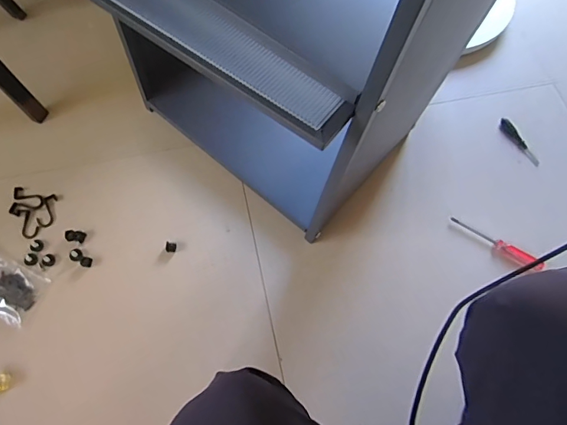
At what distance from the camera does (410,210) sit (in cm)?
72.4

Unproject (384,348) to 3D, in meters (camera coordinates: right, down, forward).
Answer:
(0.142, 0.195, 0.646)

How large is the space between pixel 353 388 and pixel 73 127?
2.263 ft

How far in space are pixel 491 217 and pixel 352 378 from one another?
1.186 ft

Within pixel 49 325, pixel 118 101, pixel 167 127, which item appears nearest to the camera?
pixel 49 325

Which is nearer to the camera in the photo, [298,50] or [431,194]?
[298,50]

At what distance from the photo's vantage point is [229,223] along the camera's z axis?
2.257 ft

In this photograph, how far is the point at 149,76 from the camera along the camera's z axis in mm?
702

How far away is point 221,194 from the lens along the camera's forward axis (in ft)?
2.283

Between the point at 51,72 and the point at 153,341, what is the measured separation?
2.212 feet

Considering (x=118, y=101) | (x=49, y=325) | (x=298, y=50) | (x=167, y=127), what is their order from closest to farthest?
(x=298, y=50), (x=49, y=325), (x=167, y=127), (x=118, y=101)

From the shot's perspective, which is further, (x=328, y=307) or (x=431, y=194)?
(x=431, y=194)

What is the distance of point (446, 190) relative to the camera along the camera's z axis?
74.9cm

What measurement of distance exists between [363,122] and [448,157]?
0.443 m

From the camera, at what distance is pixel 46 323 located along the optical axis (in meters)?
0.612

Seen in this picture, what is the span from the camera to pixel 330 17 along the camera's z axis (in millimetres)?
489

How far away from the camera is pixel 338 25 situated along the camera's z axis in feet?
1.607

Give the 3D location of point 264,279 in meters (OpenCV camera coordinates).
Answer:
(-0.032, 0.104, 0.665)

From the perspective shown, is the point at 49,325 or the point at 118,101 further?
the point at 118,101

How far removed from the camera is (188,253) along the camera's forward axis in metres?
0.670

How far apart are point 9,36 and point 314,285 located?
2.719 feet

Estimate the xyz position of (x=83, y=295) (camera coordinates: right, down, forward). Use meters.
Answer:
(-0.317, 0.132, 0.636)

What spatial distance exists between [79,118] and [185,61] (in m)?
0.539
